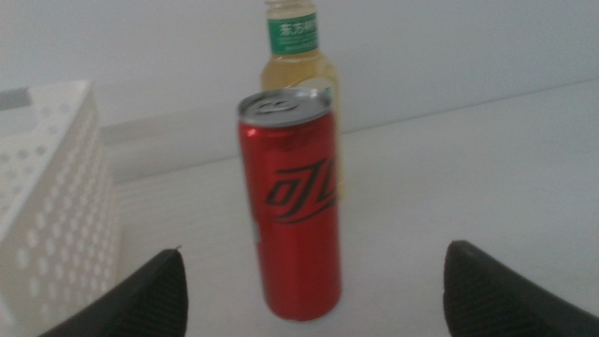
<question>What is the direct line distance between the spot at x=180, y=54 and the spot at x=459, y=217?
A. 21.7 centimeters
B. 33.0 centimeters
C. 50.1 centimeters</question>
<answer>B</answer>
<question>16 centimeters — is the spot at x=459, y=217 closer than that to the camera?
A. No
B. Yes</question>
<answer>A</answer>
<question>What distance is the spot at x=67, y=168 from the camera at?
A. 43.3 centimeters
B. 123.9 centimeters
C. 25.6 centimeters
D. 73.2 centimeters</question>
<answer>C</answer>
